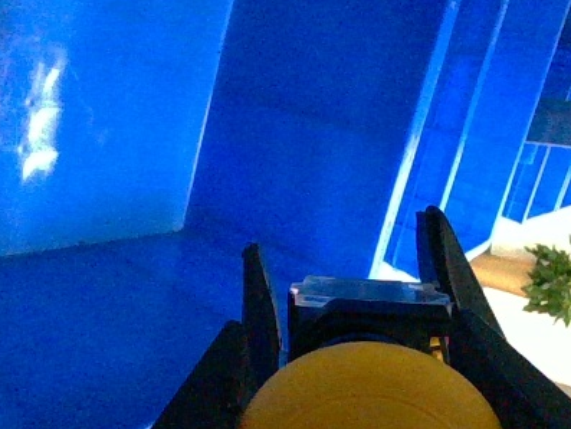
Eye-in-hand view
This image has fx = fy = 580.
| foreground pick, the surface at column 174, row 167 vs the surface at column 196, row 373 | the surface at column 196, row 373 |
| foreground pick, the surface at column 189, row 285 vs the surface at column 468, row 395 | the surface at column 468, row 395 |
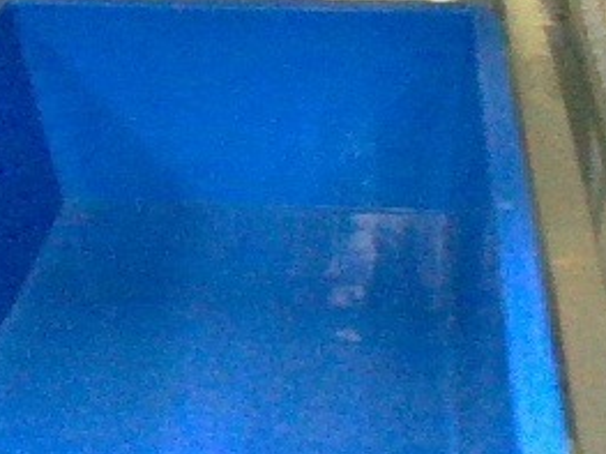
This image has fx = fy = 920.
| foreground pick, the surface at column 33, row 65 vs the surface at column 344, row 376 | the surface at column 344, row 376 |
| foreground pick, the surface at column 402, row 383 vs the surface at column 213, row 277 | the surface at column 402, row 383 |
